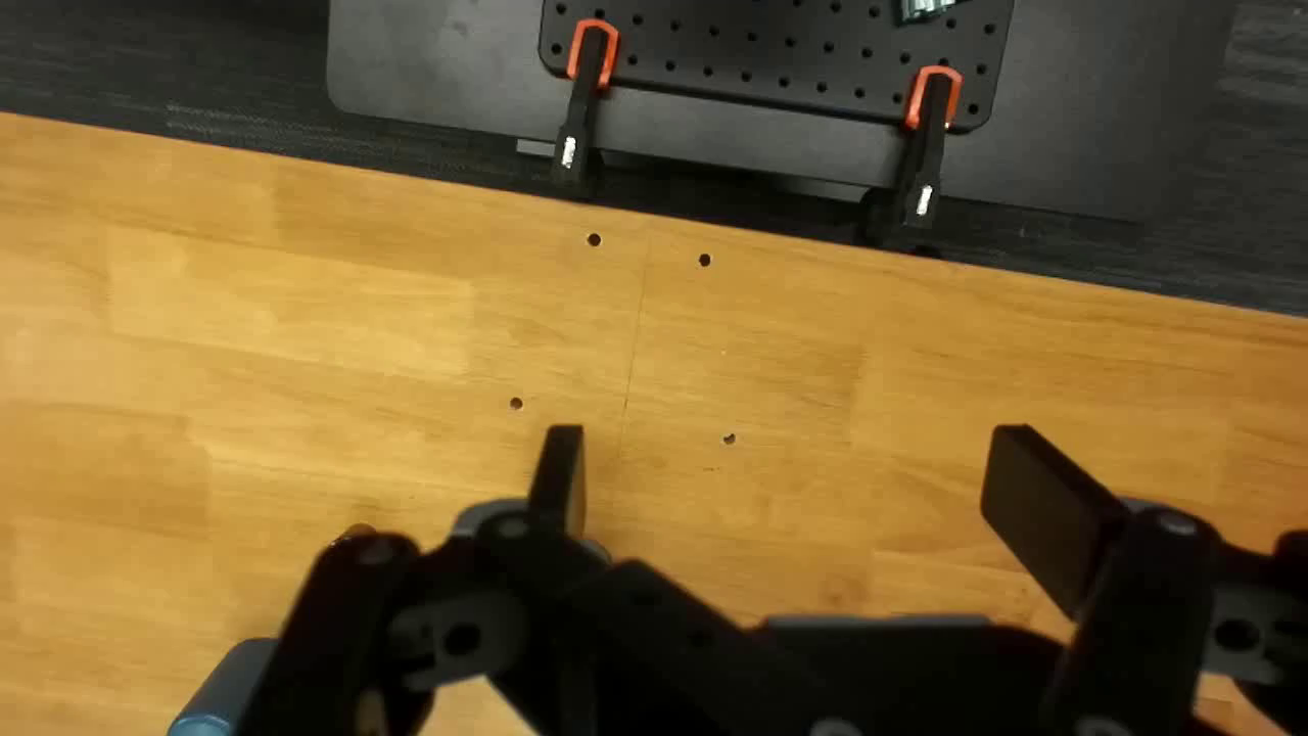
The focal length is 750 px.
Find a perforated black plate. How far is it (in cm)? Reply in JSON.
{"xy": [778, 52], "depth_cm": 49.2}
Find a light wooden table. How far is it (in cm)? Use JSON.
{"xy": [336, 338], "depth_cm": 55.6}
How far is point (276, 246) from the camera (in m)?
0.547
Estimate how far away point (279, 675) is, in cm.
8.4
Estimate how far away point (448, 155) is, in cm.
131.0
